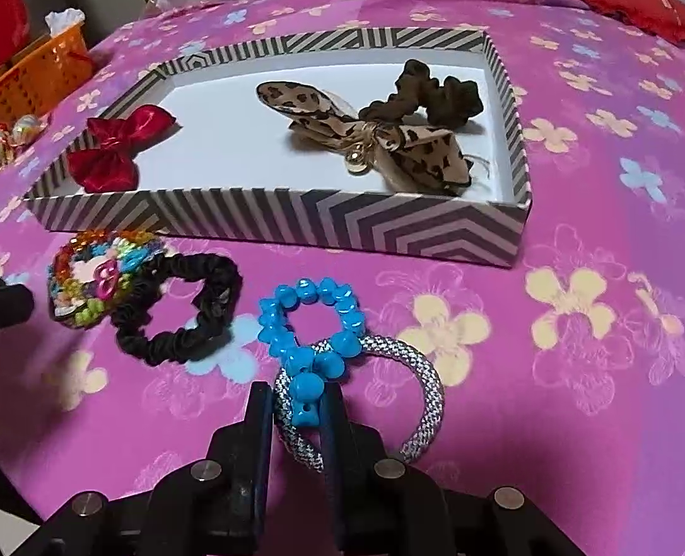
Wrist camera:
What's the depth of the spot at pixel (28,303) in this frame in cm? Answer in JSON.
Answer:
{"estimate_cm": 13.9}
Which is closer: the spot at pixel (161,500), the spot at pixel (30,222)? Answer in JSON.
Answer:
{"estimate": "spot at pixel (161,500)"}
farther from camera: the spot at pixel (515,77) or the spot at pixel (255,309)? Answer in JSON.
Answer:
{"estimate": "spot at pixel (515,77)"}
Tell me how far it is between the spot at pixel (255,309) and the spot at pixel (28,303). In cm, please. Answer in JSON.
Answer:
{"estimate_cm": 11.2}
